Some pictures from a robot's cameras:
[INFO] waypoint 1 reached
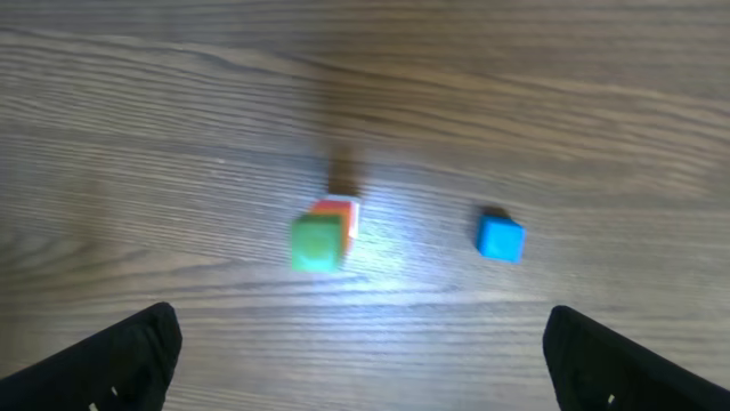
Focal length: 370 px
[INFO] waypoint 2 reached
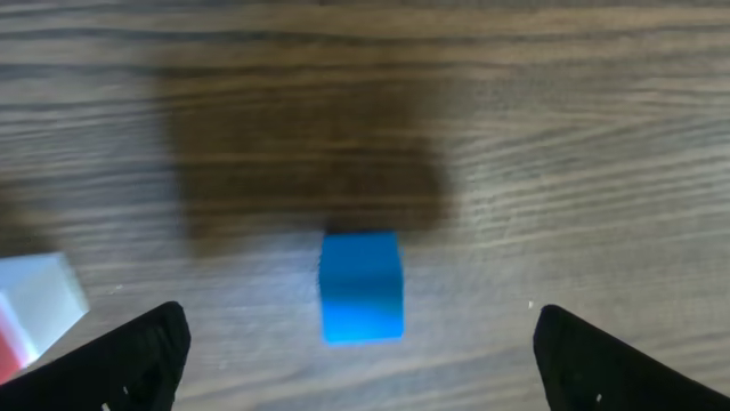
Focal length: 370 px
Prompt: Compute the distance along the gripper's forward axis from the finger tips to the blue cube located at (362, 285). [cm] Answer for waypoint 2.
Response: Around 1.4 cm.

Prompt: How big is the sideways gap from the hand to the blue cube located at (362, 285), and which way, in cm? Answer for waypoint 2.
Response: Left 0.1 cm.

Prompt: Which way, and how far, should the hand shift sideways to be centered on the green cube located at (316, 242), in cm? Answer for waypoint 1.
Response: Left 2.5 cm.

